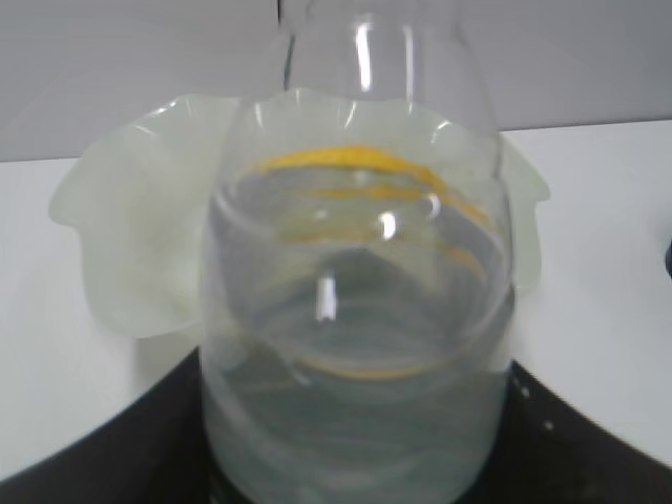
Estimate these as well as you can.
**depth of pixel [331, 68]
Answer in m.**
Depth: 0.354 m.

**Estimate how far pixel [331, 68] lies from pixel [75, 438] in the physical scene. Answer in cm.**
26.7 cm

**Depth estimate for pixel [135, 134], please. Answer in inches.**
The depth is 10.3 in.

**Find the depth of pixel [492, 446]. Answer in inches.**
Estimated at 3.8 in.

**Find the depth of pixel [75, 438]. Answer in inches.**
7.2 in or so.

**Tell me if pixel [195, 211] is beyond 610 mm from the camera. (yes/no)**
no

